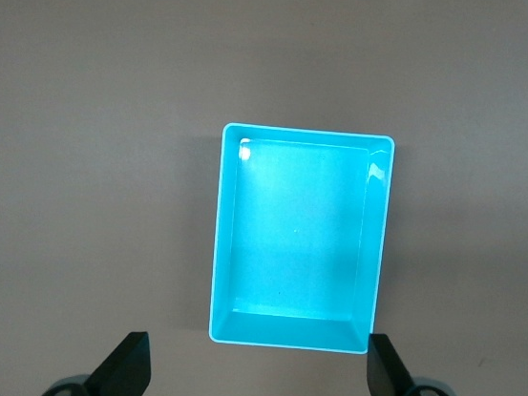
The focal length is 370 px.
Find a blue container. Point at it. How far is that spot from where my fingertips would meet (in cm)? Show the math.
Where the fingertips would meet: pixel (258, 354), depth ~ 16.4 cm
Blue container: pixel (303, 200), depth ~ 62.7 cm
Ahead = object depth - fingertip depth = 62.7 - 16.4 = 46.3 cm
Right of the fingertips ~ 4.6 cm
Down from the fingertips ~ -8.6 cm
Straight-line distance = sqrt(ahead**2 + right**2 + down**2) = sqrt(46.3**2 + 4.6**2 + (-8.6)**2) = 47.3 cm
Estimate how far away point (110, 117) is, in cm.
61.3
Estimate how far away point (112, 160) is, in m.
0.62
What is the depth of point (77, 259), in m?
0.64
